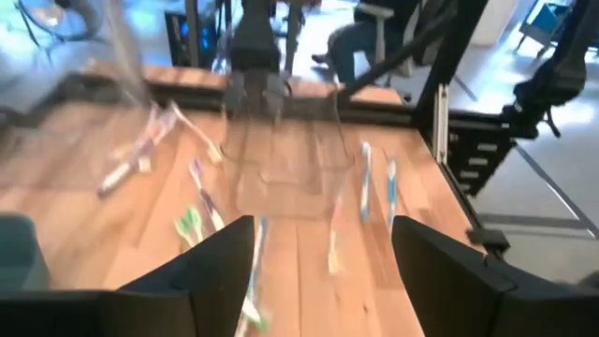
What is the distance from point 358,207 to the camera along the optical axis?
47.0cm

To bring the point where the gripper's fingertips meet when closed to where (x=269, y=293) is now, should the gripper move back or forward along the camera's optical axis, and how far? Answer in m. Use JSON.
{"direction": "forward", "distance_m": 0.241}

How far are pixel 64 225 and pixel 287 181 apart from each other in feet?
1.01

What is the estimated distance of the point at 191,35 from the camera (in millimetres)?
1855

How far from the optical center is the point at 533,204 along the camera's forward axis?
1.82 m

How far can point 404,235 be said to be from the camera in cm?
9.5

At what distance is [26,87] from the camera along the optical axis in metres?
0.56

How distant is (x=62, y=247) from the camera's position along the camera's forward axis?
0.36 metres

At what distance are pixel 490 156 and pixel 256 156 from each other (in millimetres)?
552

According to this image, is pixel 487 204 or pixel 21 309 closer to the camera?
pixel 21 309

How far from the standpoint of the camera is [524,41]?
3.90m

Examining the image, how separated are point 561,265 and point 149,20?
397.3 centimetres

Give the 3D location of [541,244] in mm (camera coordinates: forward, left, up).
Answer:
(1574, -1260, -385)

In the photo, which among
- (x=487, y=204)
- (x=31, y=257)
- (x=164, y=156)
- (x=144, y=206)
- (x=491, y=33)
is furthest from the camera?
(x=491, y=33)

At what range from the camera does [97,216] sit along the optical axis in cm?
40.0

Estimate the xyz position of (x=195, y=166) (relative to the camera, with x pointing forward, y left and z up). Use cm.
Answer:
(48.8, 17.1, 0.9)

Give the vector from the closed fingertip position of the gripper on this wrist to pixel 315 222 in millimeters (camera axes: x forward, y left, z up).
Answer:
(328, -11, -54)

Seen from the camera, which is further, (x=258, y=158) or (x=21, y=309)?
(x=258, y=158)

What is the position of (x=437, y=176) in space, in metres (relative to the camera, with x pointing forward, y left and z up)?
(0.553, -0.249, -0.009)

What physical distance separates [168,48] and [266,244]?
2810 millimetres

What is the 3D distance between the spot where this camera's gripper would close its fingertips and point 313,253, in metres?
0.30

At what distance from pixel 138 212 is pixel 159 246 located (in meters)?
0.07

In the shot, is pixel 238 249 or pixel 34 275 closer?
pixel 238 249

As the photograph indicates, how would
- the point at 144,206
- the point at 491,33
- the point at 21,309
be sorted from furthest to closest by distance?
the point at 491,33
the point at 144,206
the point at 21,309

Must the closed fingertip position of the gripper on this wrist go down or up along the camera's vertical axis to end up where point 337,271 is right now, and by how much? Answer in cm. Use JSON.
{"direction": "down", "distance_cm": 10.6}

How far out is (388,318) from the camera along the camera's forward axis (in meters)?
0.34

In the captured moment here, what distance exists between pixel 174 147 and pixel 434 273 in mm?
516
